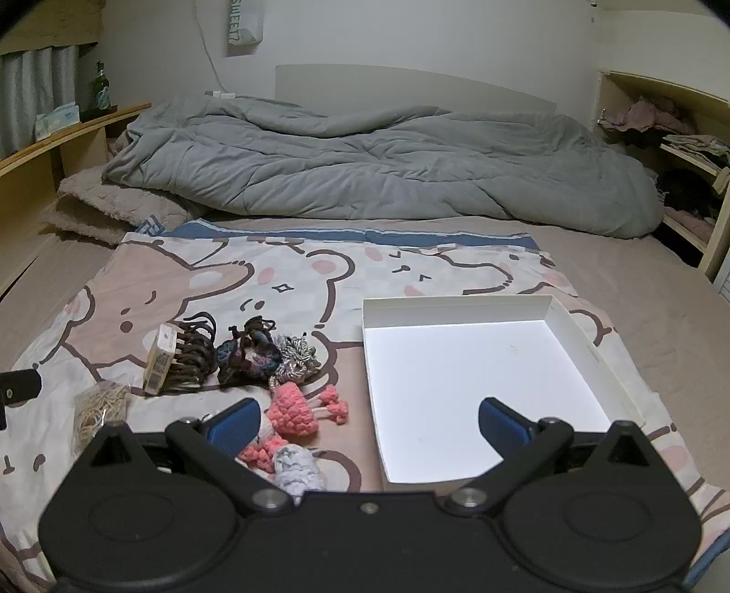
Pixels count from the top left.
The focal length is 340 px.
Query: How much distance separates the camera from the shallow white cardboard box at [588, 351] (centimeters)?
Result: The depth is 41.5 centimeters.
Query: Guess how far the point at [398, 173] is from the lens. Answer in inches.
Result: Somewhere near 33.4 inches.
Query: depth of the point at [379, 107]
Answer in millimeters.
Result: That's 1132 millimeters.
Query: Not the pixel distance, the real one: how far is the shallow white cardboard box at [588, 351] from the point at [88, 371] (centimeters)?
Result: ~73.6 centimeters
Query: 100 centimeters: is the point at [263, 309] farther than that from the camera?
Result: No.
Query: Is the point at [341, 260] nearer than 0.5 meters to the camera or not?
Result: No.
